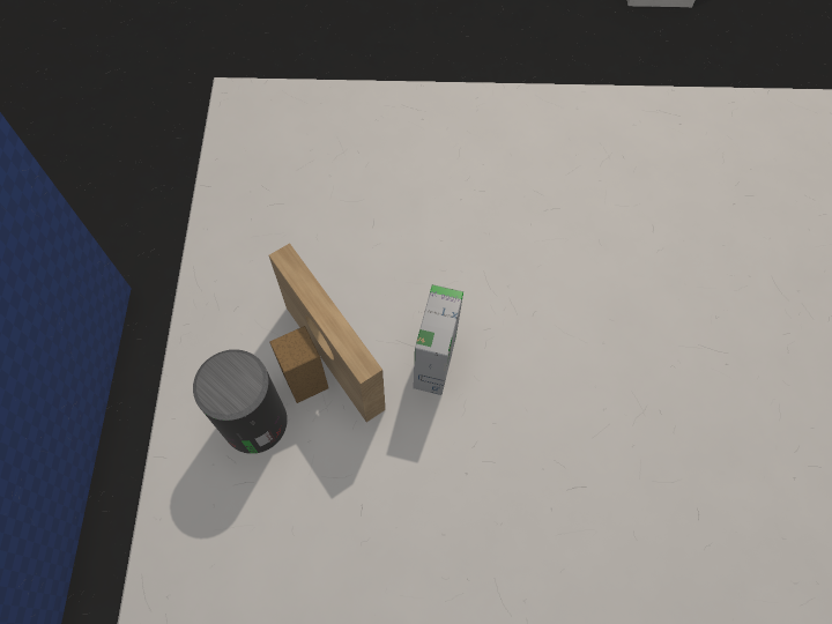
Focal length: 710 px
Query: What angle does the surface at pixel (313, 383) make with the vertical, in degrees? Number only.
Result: 0
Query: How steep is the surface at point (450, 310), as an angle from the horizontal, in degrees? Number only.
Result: 0
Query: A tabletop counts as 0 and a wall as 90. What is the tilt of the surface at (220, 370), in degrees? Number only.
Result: 0
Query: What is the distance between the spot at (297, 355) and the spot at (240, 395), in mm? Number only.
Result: 72
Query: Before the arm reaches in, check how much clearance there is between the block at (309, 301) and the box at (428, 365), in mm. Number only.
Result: 37
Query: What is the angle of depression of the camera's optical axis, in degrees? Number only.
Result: 64
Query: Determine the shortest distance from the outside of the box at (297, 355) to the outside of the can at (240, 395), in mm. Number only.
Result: 13
